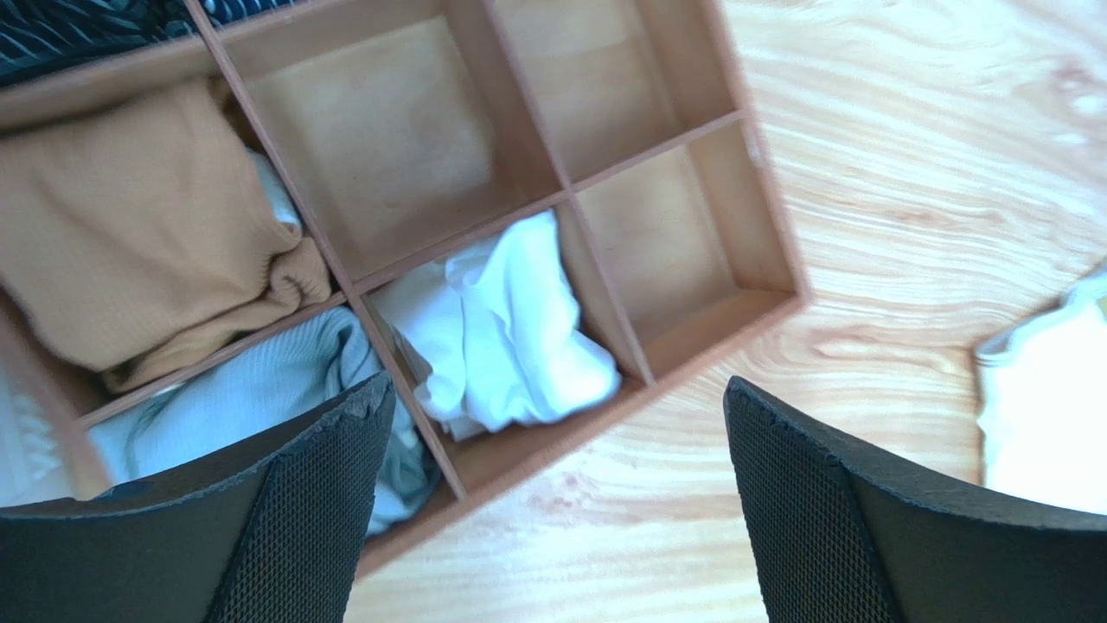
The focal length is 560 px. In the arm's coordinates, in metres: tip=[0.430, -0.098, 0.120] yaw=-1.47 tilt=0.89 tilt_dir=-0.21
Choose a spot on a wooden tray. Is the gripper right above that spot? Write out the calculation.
Wooden tray: pixel (767, 215)
Going straight down, the gripper lands at: (494, 357)
Gap right in the image ≈ 0.116 m
Gap up in the image ≈ 0.060 m
Image right, in the arm's axes = (cos(yaw), sin(yaw)) = (cos(-1.47), sin(-1.47)) = (0.101, -0.995)
Image up, in the arm's axes = (-sin(yaw), cos(yaw)) = (0.995, 0.101)
Move = gap right × image right + gap up × image up = 0.116 × (0.101, -0.995) + 0.060 × (0.995, 0.101) = (0.071, -0.109) m
Goal = tip + move = (0.430, -0.098) + (0.071, -0.109) = (0.501, -0.207) m
Length of the move = √(0.071² + (-0.109)²) = 0.130 m
Lined up (within 0.02 m)? 0.130 ≥ 0.02, so no
